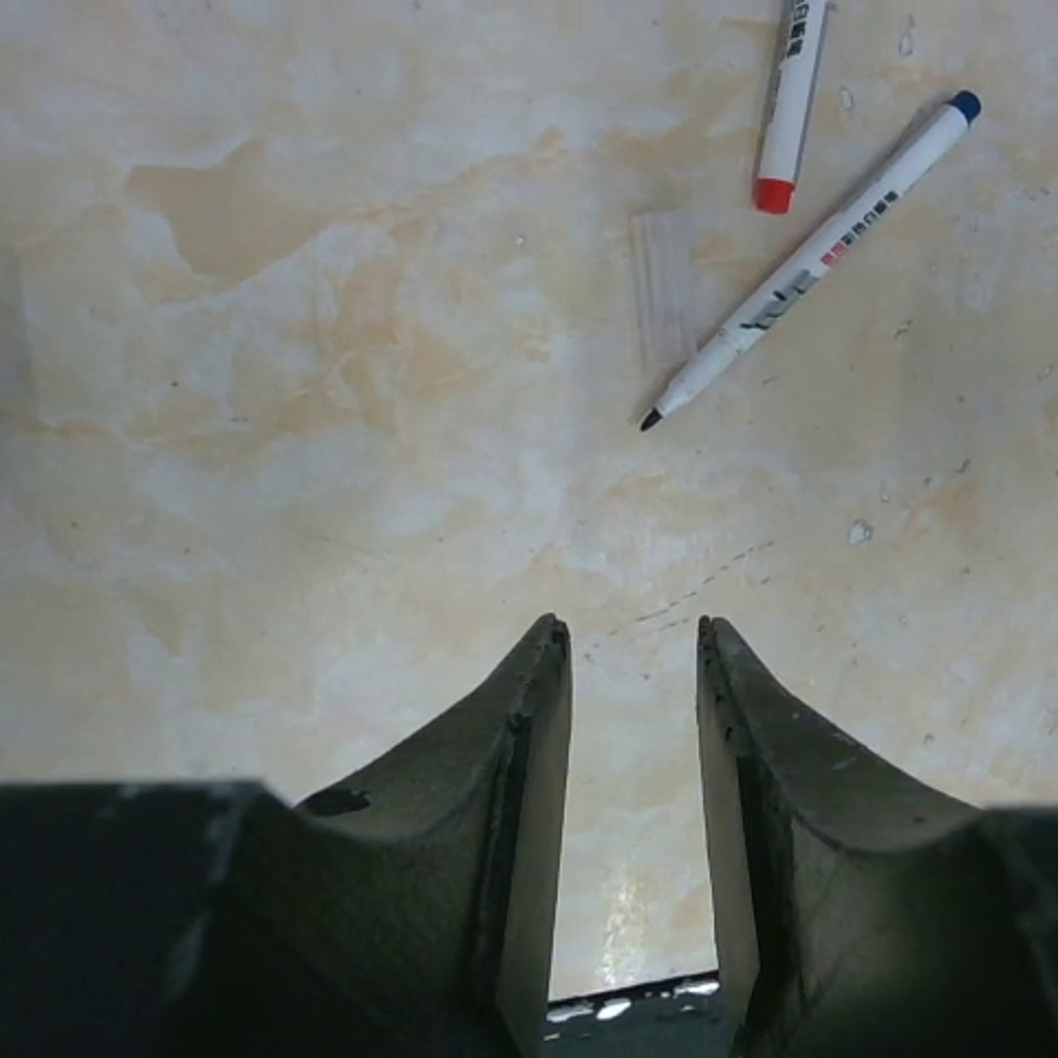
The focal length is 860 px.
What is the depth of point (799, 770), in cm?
8.3
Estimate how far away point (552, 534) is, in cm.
24.5
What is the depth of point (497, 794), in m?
0.077
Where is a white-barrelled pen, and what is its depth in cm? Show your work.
Pixel: (807, 265)
Endpoints: (645, 428), (975, 97)
Span in the image = √((975 - 645)² + (428 - 97)²) = 467 px
Real span ≈ 13.4 cm
Distance = focal length × real span / span in the image = 860 × 13.4 / 467 = 24.7 cm
